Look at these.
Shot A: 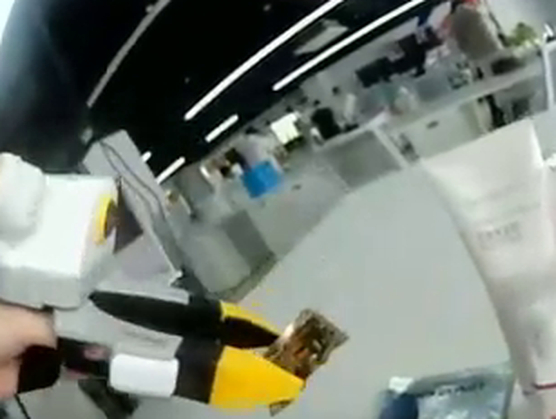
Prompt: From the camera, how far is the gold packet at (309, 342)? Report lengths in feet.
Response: Roughly 0.7 ft from the viewpoint.

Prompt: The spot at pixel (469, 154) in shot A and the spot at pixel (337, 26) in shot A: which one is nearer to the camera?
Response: The spot at pixel (469, 154) in shot A is closer to the camera.

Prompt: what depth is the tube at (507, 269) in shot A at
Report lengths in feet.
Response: It's roughly 0.5 ft from the lens.

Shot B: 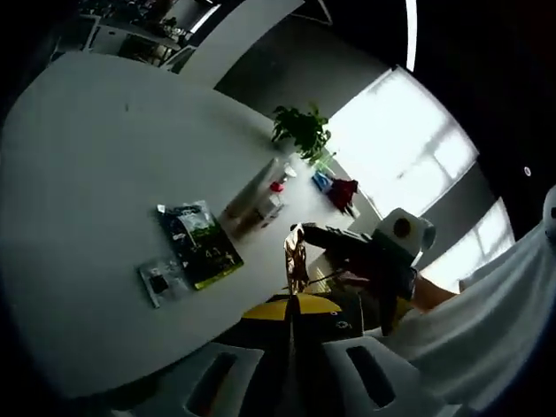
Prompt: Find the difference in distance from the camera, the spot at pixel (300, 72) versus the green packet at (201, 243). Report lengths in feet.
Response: Just about 6.9 ft.

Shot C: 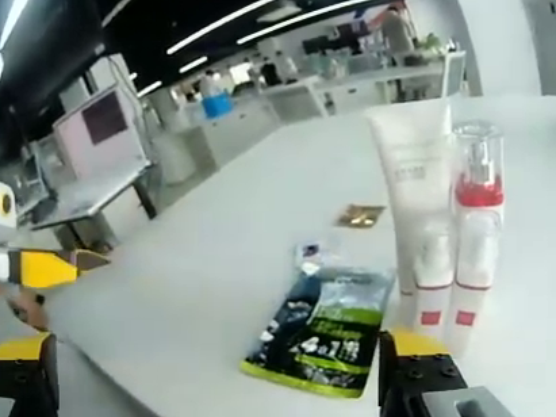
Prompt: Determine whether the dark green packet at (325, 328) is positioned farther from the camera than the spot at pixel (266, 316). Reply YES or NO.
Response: NO

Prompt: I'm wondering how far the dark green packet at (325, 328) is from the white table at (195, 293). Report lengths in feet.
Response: Somewhere around 0.7 ft.

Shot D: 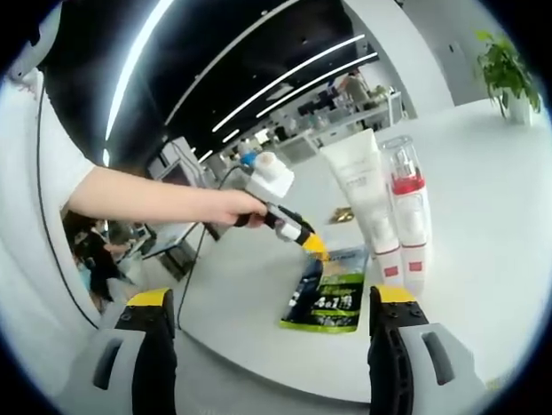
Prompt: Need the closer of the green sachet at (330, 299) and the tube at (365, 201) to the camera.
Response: The tube is closer to the camera.

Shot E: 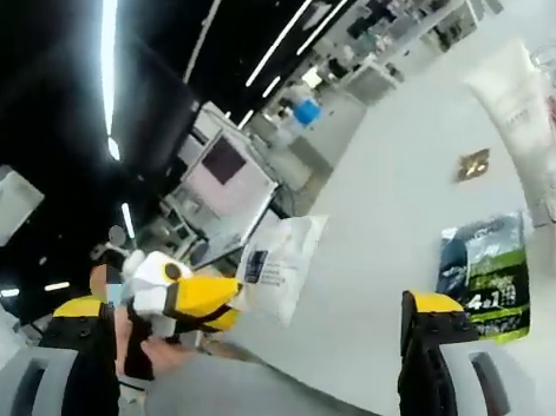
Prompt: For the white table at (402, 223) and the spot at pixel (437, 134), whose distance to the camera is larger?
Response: I'd go with the spot at pixel (437, 134).

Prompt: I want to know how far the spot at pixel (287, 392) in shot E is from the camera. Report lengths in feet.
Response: I'd estimate 0.9 ft.

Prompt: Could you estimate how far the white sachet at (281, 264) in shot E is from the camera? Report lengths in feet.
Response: Looks like 0.4 ft.

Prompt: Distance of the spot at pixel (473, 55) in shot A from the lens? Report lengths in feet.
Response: About 11.9 ft from the camera.

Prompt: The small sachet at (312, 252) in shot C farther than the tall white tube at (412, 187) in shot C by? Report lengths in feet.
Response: Around 0.7 ft, I think.

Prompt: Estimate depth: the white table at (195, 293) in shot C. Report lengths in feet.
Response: I'd say 1.2 ft.

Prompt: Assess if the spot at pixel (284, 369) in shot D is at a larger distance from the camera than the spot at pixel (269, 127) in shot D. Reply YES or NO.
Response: NO

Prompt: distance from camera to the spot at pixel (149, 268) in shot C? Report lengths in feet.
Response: It's 1.6 ft away.

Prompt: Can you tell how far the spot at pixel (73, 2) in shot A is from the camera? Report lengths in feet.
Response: 7.8 ft.

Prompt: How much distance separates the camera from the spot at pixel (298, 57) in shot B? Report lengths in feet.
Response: I'd estimate 7.7 ft.

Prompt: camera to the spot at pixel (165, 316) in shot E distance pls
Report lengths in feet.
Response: Somewhere near 0.6 ft.

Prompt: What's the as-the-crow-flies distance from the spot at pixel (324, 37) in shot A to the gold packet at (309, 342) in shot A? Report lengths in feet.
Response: My estimate is 16.3 ft.

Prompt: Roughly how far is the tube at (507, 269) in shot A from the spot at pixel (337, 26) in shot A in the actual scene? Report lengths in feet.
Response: They're about 16.4 ft apart.

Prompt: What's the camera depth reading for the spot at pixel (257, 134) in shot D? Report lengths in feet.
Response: I'd estimate 16.2 ft.

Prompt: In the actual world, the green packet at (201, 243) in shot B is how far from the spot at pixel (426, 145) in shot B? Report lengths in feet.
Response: 8.8 ft or so.

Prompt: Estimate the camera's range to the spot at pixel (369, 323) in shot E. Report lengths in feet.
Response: I'd say 0.9 ft.

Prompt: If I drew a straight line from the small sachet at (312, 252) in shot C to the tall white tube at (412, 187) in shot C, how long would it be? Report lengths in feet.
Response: Estimated: 0.7 ft.

